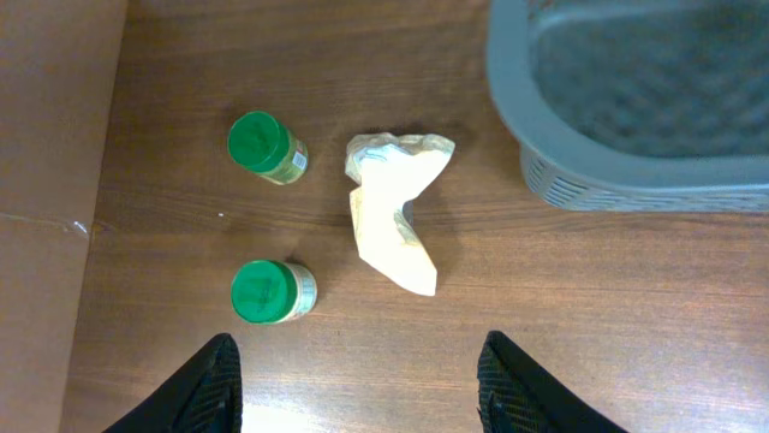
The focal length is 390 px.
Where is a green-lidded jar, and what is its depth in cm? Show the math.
Pixel: (266, 148)
Endpoints: (234, 123), (300, 176)
Apparent span = sqrt((300 - 234)^2 + (176 - 123)^2) = 85 px
True span ≈ 9.7 cm
Distance = focal length * true span / apparent span = 390 * 9.7 / 85 = 44.5 cm
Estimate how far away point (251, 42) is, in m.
0.567
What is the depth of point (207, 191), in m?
0.536
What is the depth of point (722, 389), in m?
0.366
